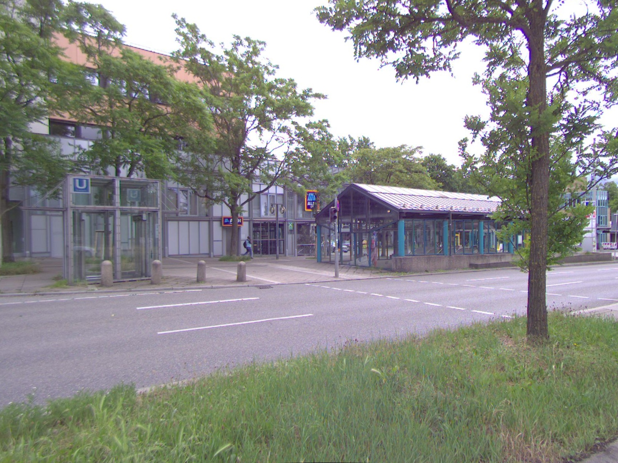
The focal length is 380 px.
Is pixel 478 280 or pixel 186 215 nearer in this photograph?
pixel 478 280

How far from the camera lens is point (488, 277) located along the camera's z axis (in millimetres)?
14604

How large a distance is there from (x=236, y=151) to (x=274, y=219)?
235 inches

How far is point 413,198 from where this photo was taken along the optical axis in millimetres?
21030

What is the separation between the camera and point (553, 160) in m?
4.85

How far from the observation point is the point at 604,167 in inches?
161

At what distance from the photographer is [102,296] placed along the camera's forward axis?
10.7 m

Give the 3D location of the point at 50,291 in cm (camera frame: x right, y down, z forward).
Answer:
(-749, 169, 1144)

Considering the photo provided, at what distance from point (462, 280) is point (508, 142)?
10.1 metres

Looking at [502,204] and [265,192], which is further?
[265,192]

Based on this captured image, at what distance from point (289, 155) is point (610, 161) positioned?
2039 cm

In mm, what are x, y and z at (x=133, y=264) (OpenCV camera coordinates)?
(-6891, 1266, 15339)

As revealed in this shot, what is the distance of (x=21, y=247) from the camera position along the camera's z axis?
935 inches

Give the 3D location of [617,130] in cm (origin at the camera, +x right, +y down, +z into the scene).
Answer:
(354, -112, 420)

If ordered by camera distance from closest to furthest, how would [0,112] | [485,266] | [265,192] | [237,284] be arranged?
[237,284] → [0,112] → [485,266] → [265,192]

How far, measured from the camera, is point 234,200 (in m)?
26.0

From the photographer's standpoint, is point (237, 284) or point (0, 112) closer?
point (237, 284)

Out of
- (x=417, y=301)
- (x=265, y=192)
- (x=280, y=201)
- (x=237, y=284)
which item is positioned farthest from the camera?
(x=265, y=192)

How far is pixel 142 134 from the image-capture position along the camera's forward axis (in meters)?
15.5

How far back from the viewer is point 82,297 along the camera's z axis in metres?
10.5

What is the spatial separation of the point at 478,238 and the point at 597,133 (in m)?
19.6

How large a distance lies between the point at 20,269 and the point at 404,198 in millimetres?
17511

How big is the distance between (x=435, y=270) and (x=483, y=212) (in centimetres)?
1441
